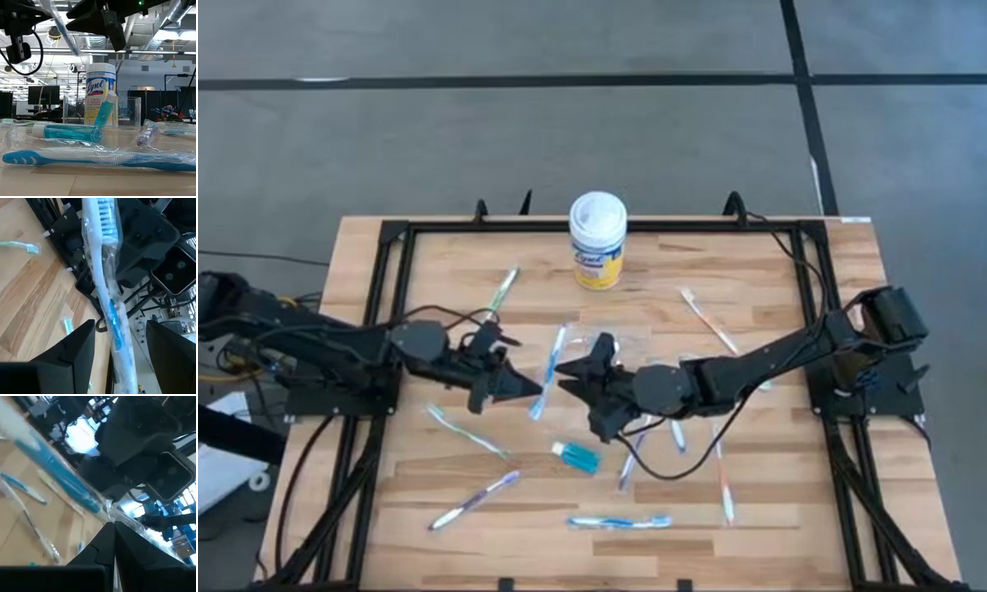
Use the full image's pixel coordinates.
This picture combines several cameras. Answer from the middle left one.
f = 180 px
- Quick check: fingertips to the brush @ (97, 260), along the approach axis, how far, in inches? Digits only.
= 0.2
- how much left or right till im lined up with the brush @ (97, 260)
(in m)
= left: 0.014
